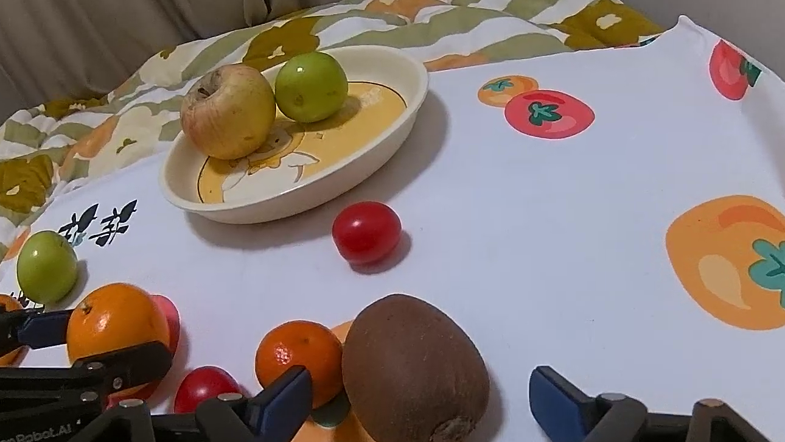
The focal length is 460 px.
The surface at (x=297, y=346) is 1 inch above the table.
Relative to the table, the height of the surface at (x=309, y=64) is 2 inches.
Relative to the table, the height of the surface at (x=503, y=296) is 0 inches.
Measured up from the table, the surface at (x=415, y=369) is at 2 inches.
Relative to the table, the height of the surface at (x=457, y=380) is 2 inches.
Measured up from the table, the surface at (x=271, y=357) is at 1 inch.
